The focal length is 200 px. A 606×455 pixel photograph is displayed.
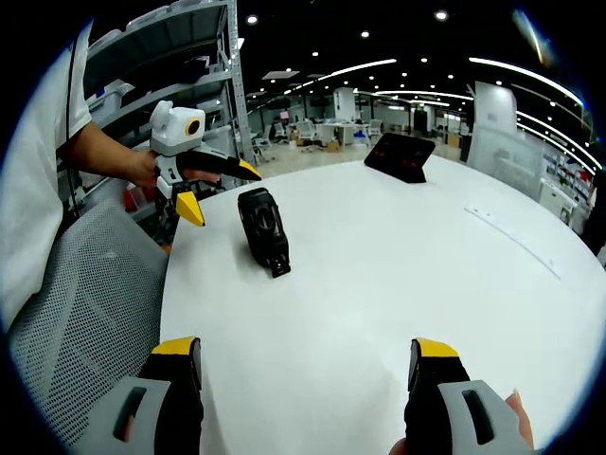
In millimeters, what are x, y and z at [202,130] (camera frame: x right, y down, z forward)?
(-156, -167, 240)

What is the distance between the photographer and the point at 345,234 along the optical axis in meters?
0.290

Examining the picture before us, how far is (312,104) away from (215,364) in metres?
6.582

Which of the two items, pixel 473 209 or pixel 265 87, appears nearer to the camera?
pixel 473 209

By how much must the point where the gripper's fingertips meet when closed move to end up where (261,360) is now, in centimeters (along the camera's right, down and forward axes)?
(-4.2, 4.1, 2.3)

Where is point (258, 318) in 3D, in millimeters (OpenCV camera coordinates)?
(-47, 77, 187)

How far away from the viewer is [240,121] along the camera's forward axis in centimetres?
85.6

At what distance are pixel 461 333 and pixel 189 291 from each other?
32.0 centimetres

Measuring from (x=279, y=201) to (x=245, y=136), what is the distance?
0.733 meters

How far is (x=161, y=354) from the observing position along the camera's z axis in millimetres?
73

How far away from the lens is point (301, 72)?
162.18 inches

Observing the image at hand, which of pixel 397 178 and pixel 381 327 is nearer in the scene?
pixel 381 327

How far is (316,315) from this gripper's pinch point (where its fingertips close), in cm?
5.9

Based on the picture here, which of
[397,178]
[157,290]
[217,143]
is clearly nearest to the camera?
[157,290]

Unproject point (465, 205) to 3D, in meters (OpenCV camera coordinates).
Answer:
(0.352, -0.079, 0.334)

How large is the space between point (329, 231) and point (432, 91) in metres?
6.724

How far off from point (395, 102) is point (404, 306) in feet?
21.633

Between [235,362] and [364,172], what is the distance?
1.780 feet

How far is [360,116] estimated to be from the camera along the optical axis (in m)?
4.899

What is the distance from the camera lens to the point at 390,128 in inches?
187.35

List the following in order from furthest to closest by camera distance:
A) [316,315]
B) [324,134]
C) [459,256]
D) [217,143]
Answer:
[324,134] > [217,143] > [459,256] > [316,315]

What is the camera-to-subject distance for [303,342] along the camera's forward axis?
16.1 centimetres

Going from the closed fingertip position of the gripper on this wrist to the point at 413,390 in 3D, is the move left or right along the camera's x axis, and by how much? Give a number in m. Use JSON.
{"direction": "right", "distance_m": 0.045}

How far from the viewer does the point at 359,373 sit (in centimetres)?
13.2

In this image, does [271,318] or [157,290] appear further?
[157,290]

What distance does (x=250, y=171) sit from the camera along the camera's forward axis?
0.310 m

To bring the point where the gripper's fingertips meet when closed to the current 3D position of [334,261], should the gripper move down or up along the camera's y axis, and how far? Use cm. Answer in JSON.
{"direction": "up", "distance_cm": 3.7}
